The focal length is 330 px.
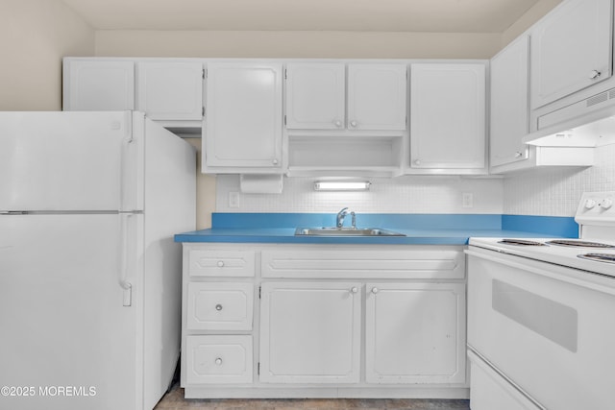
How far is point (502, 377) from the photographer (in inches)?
59.3

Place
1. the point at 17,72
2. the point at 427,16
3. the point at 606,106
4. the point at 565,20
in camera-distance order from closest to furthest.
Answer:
1. the point at 606,106
2. the point at 565,20
3. the point at 17,72
4. the point at 427,16

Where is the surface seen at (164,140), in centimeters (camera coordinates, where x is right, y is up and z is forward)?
(-81, 37, 190)

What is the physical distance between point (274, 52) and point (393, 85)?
955mm

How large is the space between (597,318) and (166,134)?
2.08m

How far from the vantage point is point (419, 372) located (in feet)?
6.12

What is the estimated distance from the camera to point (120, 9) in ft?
7.41

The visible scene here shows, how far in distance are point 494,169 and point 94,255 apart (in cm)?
234

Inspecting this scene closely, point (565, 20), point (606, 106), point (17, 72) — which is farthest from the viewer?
point (17, 72)

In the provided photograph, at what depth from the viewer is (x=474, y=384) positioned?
1794 millimetres

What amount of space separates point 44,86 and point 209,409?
218cm

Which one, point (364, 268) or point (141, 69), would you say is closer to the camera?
point (364, 268)

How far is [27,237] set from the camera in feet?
5.18

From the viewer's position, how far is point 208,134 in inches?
85.6

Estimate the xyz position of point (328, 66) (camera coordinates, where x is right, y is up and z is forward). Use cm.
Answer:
(14, 91, 219)

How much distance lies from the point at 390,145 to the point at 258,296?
1.46 metres

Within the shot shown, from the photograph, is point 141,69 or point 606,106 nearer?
point 606,106

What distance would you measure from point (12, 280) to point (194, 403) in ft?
3.68

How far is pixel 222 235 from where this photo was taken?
185 centimetres

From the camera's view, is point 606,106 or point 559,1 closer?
point 606,106

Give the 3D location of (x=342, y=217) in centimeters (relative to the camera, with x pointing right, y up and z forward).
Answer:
(25, -9, 242)

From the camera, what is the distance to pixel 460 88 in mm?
2189

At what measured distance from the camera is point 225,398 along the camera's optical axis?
1934 millimetres
